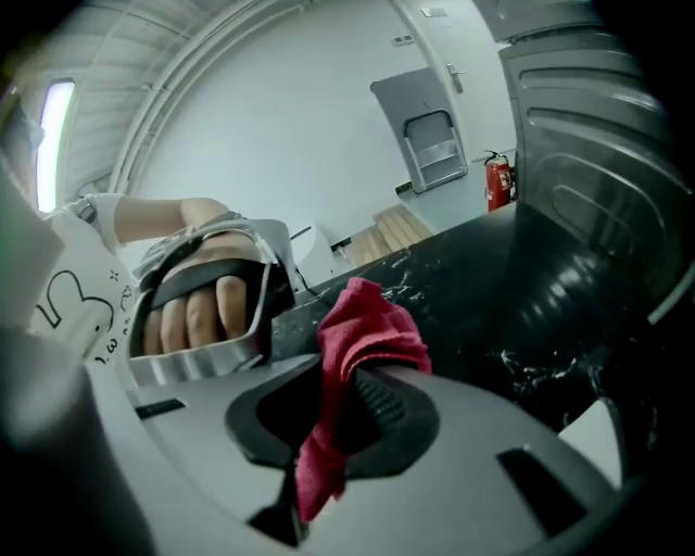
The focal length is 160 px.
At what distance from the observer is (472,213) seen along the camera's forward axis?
100.2cm

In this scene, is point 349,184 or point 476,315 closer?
point 476,315

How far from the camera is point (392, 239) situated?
4.529 ft

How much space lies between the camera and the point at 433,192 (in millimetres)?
1405

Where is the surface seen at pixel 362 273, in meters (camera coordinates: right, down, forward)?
(0.038, -0.006, 0.265)

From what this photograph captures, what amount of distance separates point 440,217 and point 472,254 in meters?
1.267

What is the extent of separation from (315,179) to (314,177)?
0.080 ft

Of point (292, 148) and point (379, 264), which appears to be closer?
point (379, 264)

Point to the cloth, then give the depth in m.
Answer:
(367, 332), 0.098 m

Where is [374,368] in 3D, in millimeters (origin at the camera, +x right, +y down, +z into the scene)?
(19, 49, 80)

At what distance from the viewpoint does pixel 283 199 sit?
5.347ft

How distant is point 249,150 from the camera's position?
4.193ft

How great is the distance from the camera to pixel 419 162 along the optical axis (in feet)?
4.131

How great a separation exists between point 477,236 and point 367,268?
0.178m

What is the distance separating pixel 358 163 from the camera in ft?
4.623

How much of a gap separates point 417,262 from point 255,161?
1.878 metres

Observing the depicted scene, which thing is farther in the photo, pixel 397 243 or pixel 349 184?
pixel 349 184

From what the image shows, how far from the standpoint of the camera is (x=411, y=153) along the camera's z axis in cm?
121.3
